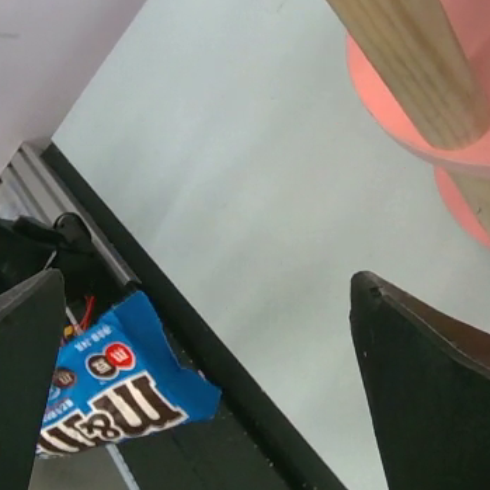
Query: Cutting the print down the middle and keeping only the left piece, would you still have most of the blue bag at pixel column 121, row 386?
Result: Yes
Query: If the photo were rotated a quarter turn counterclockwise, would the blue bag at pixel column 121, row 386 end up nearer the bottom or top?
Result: Bottom
